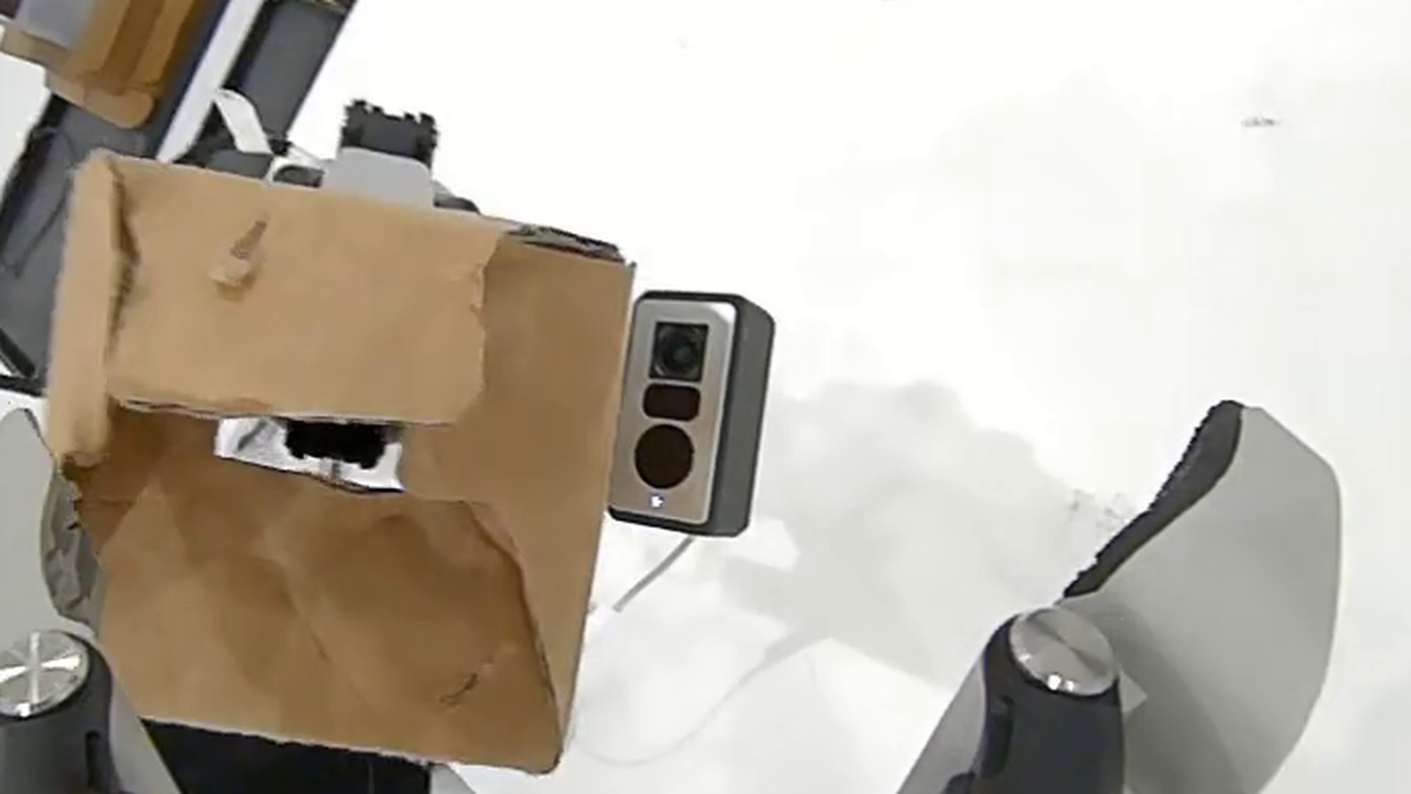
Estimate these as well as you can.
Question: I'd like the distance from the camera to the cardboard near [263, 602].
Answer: Estimated at 14.9 centimeters.

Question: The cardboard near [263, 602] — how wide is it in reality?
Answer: 7.7 centimeters, roughly.

